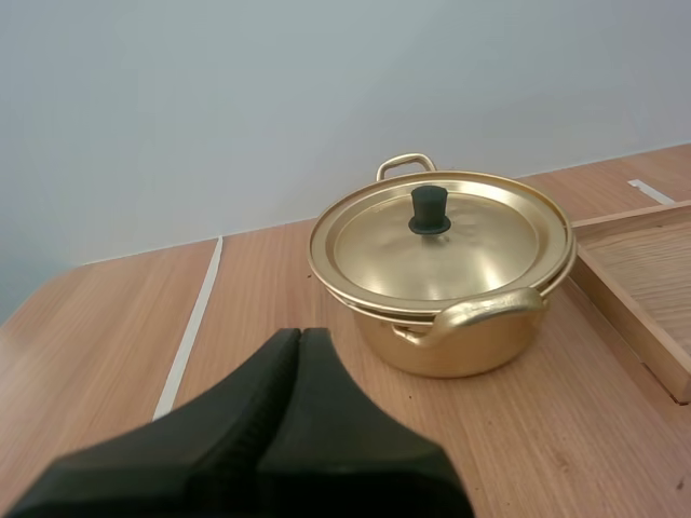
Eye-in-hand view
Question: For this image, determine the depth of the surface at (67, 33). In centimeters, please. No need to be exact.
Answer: ~38cm

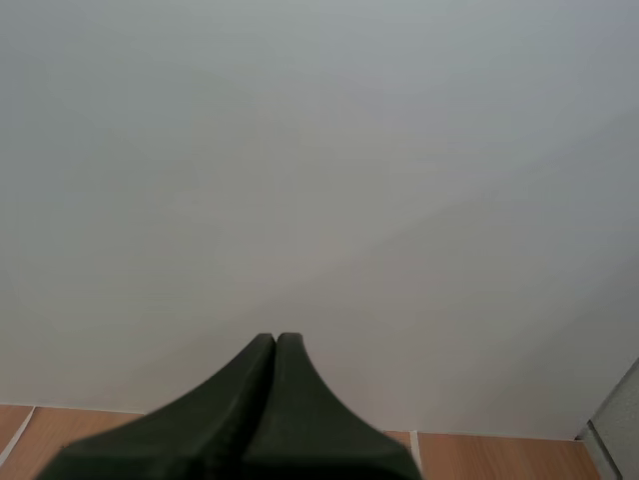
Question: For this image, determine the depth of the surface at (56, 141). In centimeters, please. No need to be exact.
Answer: ~35cm

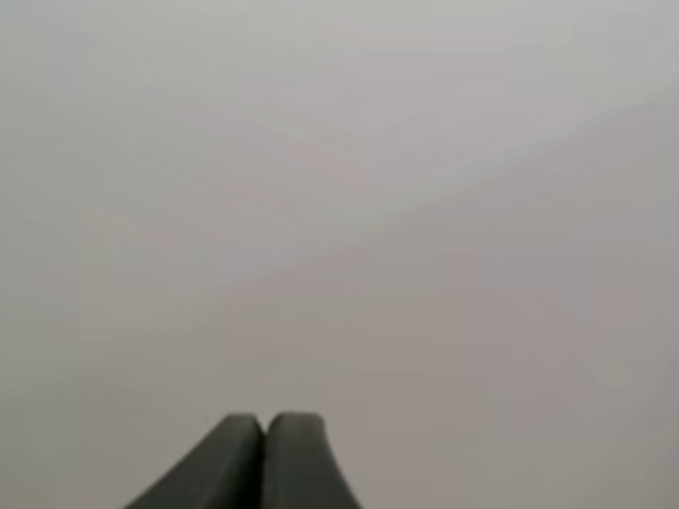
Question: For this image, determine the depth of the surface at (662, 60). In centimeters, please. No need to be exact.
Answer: ~51cm

